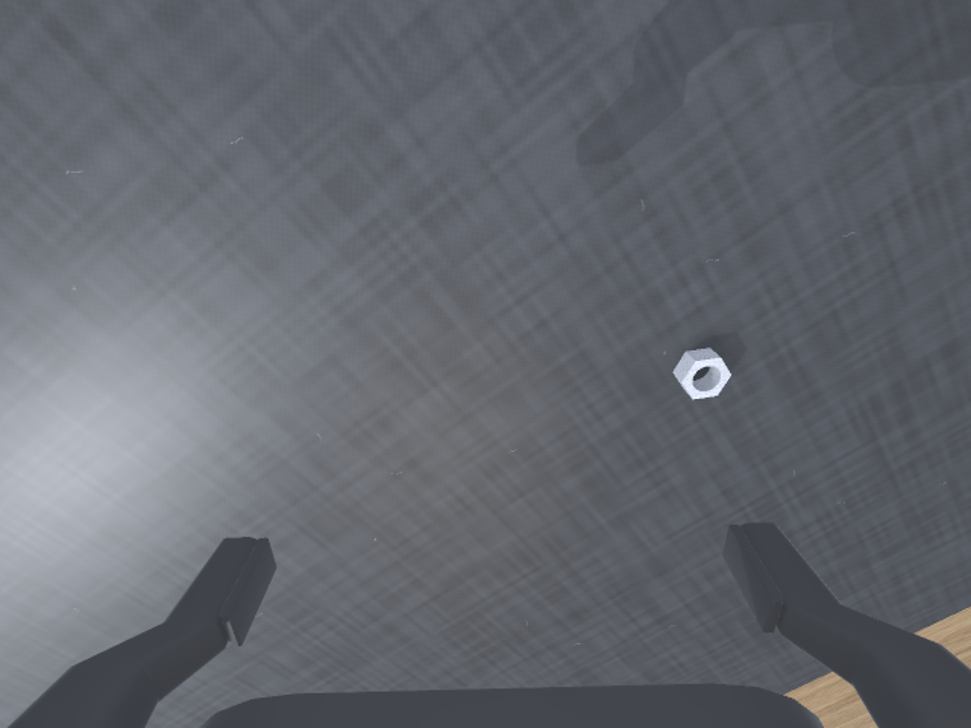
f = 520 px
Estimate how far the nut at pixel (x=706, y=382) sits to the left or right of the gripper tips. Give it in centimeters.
Right 9.7cm.
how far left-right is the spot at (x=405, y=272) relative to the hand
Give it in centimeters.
Left 3.4cm.
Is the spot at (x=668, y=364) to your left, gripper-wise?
No.
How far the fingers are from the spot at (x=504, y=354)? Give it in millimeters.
About 111mm.
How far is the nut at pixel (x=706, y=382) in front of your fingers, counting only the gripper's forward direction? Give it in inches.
About 4.5in.
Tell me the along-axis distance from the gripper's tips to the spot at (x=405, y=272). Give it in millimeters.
About 108mm.
